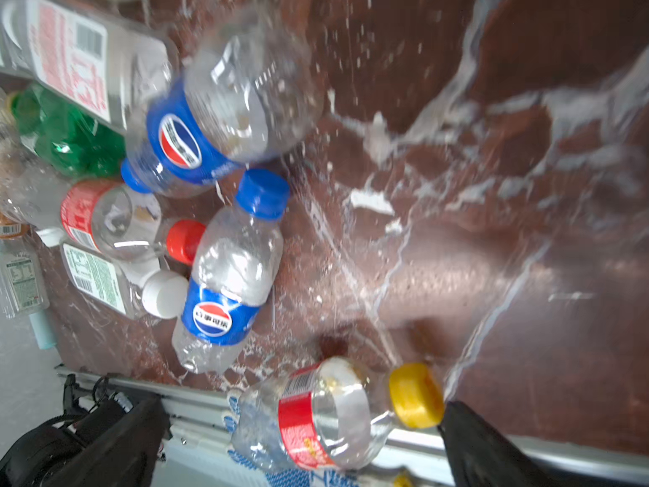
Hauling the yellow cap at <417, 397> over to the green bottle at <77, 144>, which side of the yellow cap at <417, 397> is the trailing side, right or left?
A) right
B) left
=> A) right
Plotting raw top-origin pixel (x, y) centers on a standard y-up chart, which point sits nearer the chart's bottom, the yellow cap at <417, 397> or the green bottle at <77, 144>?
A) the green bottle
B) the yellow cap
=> A) the green bottle
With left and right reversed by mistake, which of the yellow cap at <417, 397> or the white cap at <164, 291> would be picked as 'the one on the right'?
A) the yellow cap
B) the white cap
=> B) the white cap
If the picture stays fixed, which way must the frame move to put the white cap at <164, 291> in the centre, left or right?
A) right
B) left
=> B) left
